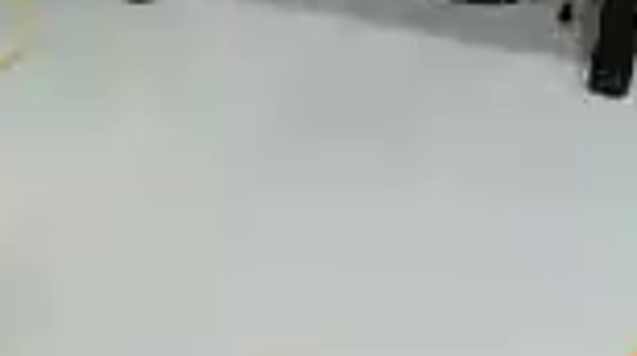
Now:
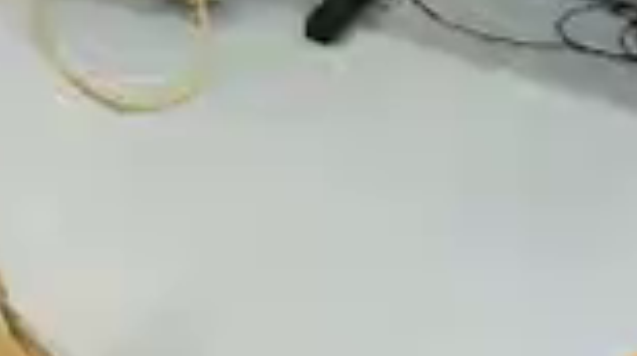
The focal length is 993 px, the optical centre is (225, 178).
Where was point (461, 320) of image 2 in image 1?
[275, 230]
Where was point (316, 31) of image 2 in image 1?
out of view
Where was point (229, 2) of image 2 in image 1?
out of view
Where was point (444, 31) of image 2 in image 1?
out of view
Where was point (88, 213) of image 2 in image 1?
out of view
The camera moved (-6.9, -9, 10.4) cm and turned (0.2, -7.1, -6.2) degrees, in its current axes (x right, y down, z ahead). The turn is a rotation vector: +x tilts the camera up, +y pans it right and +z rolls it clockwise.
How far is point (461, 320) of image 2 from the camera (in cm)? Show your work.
In image 1: (275, 230)
Lens distortion: small
Without the rotation = (275, 230) rotated by (-0.2, 7.1, 6.2) degrees = (393, 246)
Shift in y = 246 - 320 = -74 px
Pixels from centre = 246 - 178 = 68 px
Depth = (focal length × move down - pixels from centre × move ahead) / shift = (993 × (-9) - 68 × 10.4) / (-74) = (-8937 - 707.2) / (-74) = -9644.2 / (-74) = 130.3 cm
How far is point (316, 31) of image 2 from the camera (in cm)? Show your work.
In image 1: out of view, so can't triangulate
Depth by eye ≈ 175.4 cm
